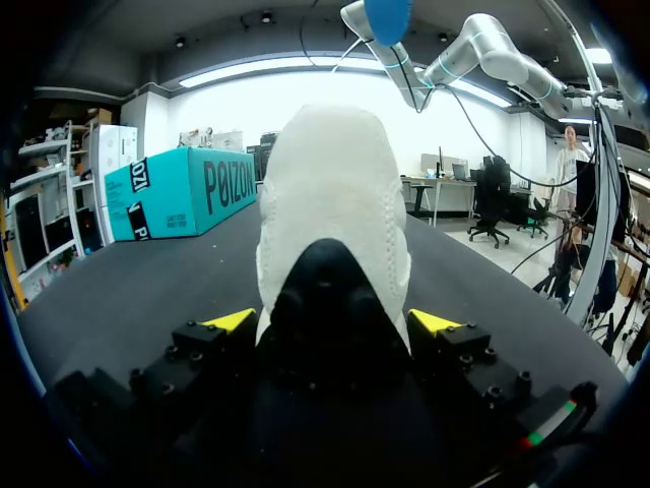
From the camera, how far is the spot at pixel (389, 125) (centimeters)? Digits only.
281.8
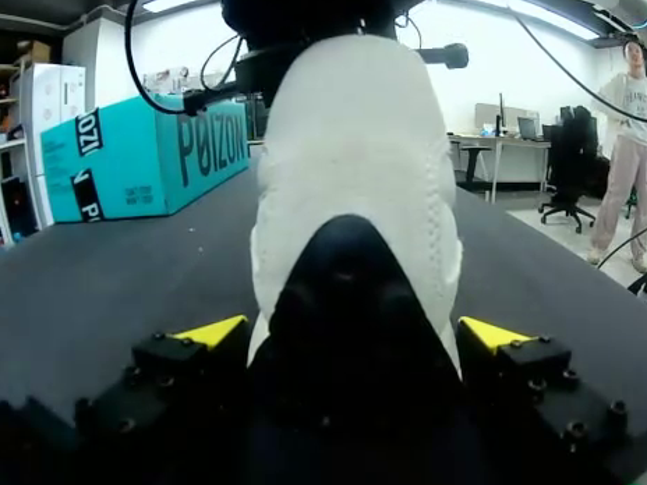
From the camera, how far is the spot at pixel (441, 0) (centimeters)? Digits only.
223.2
